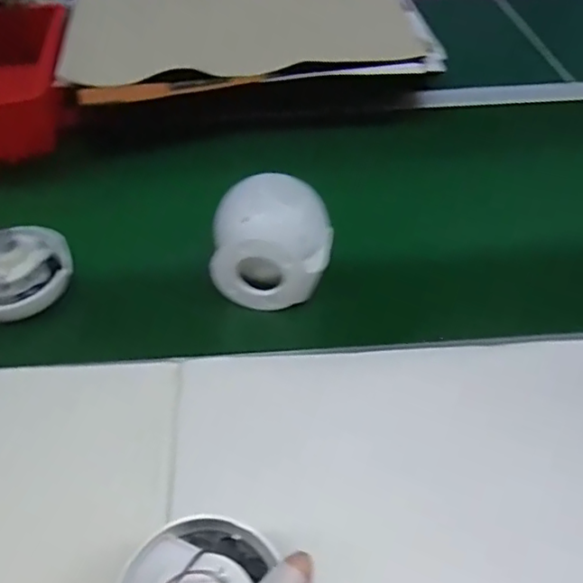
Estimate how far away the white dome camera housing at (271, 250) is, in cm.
55.6
